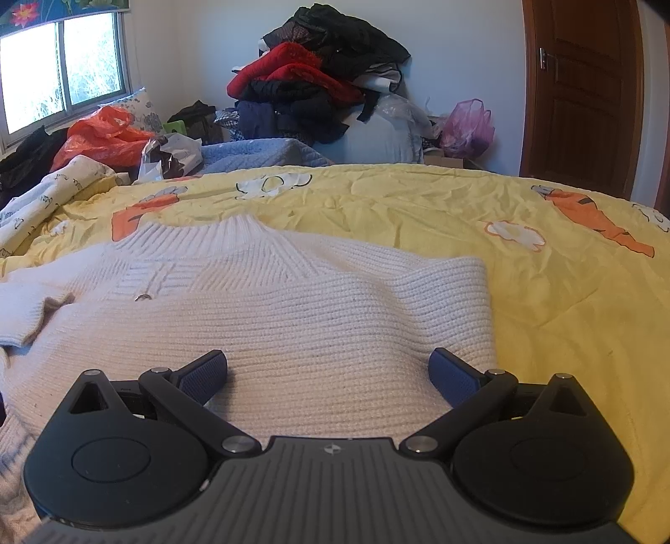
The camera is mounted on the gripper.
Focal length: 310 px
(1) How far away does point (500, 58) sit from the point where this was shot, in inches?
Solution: 50.7
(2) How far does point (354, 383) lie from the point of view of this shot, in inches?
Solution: 5.0
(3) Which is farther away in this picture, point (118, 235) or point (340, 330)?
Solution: point (118, 235)
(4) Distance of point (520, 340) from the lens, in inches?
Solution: 5.8
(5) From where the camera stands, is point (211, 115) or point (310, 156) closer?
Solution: point (310, 156)
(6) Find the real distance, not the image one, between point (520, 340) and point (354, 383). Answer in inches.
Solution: 3.8
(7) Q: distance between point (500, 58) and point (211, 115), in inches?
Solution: 82.4
